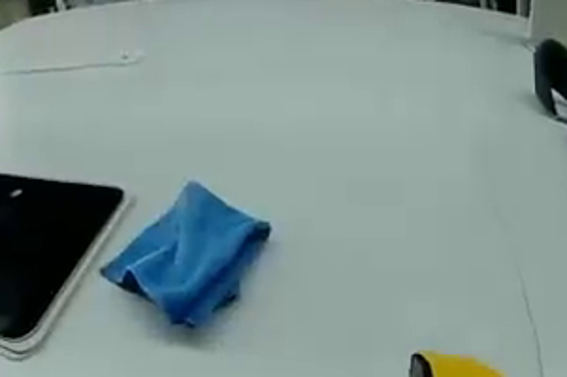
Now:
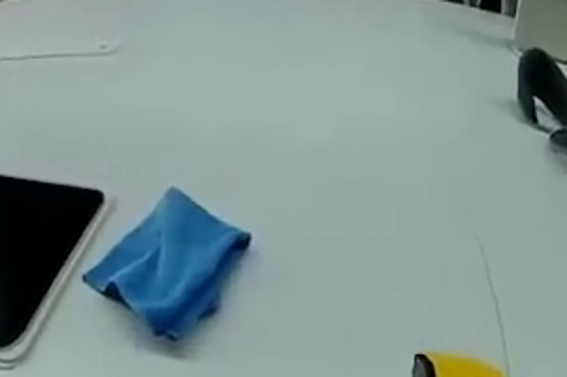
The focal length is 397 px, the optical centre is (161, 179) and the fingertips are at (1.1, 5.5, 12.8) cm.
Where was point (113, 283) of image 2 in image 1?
[131, 272]
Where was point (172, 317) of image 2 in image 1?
[190, 304]
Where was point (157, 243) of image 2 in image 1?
[176, 236]
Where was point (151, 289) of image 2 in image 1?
[169, 276]
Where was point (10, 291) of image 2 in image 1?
[24, 286]
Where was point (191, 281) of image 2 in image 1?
[209, 268]
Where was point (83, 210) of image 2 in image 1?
[103, 207]
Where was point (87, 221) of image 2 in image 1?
[106, 217]
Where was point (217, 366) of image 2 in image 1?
[233, 359]
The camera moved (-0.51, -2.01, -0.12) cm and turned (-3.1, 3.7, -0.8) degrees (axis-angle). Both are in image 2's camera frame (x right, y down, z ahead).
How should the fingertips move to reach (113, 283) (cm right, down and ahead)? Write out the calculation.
Same point in image 1: (131, 272)
Lens distortion: small
With the camera's turn undone = (131, 272) rotated by (3.1, -3.7, 0.8) degrees = (104, 250)
Shift in y = 250 − 283 = -33 px
Pixels from centre = 250 − 179 = 71 px
Depth = (focal length × move down − pixels from centre × move ahead) ÷ shift = (397 × (-2.01) − 71 × (-0.12)) ÷ (-33) = (-797.97 − (-8.52)) ÷ (-33) = -789.45 ÷ (-33) = 23.9 cm
Right of the camera ≈ -3.0 cm
Down from the camera ≈ 6.5 cm
From the fingertips = (right, down, depth) − fingertips = (-3.0, 6.5, 23.9) − (1.1, 5.5, 12.8) = (-4.1, 1.0, 11.1) cm
Between the fingers? no
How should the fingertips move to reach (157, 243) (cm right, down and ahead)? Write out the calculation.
Same point in image 1: (176, 236)
Lens distortion: small
With the camera's turn undone = (176, 236) rotated by (3.1, -3.7, 0.8) degrees = (150, 214)
Shift in y = 214 − 243 = -29 px
Pixels from centre = 214 − 179 = 35 px
Depth = (focal length × move down − pixels from centre × move ahead) ÷ shift = (397 × (-2.01) − 35 × (-0.12)) ÷ (-29) = (-797.97 − (-4.2)) ÷ (-29) = -793.77 ÷ (-29) = 27.4 cm
Right of the camera = (x − centre x) × depth ÷ focal length = (157 − 161) × 27.4 ÷ 397 = -0.3 cm
Down from the camera = (y − centre y) × depth ÷ focal length = (243 − 179) × 27.4 ÷ 397 = 4.4 cm
From the fingertips = (right, down, depth) − fingertips = (-0.3, 4.4, 27.4) − (1.1, 5.5, 12.8) = (-1.4, -1.1, 14.6) cm
Between the fingers? no
